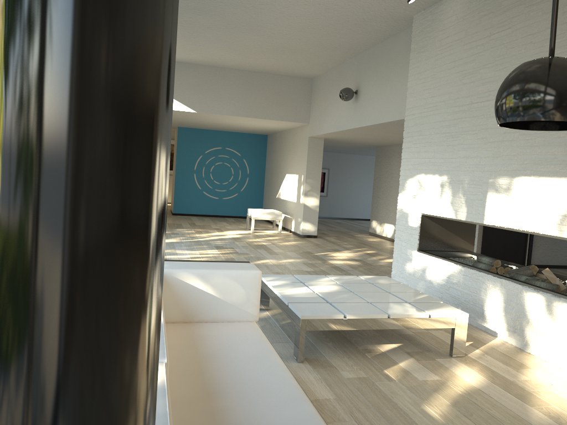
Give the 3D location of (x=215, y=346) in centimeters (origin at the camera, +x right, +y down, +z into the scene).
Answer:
(-31, 64, 224)

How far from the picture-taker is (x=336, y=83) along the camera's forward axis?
26.6 feet

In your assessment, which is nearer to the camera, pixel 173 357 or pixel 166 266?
pixel 173 357

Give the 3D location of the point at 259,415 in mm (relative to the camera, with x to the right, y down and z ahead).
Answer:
(-78, 694, 1629)

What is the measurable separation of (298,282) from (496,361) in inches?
61.4

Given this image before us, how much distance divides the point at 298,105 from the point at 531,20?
5.82m

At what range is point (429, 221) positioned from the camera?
515 cm

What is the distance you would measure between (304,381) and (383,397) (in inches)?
17.7

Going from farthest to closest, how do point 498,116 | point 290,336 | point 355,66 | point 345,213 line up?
point 345,213, point 355,66, point 290,336, point 498,116

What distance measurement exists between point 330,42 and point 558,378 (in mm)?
5071

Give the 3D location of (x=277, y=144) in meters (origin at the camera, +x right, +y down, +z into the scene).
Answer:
(-0.14, -1.46, 11.67)

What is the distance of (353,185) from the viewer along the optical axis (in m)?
14.6

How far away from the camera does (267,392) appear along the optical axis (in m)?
1.81

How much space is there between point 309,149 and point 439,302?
6090mm

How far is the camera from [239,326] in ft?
8.38

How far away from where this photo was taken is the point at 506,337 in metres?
3.84

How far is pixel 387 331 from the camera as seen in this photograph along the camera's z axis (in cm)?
389

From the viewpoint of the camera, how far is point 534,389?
2931 millimetres

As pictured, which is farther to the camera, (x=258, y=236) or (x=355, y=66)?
(x=258, y=236)

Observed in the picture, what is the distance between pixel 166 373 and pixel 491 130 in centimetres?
369

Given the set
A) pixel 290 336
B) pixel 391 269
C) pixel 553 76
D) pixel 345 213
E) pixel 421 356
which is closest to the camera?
pixel 553 76

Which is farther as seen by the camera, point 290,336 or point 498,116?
point 290,336

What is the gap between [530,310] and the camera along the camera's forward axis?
361 centimetres
